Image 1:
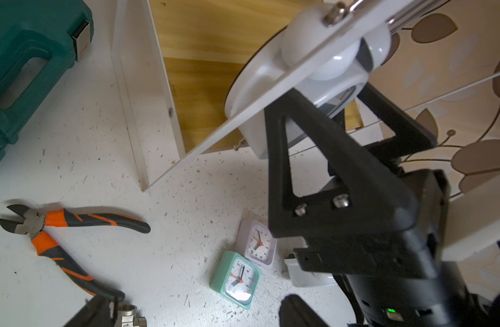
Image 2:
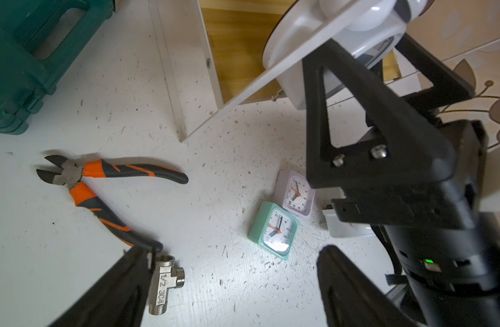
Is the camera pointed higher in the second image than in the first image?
no
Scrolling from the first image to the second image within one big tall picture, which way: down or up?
down
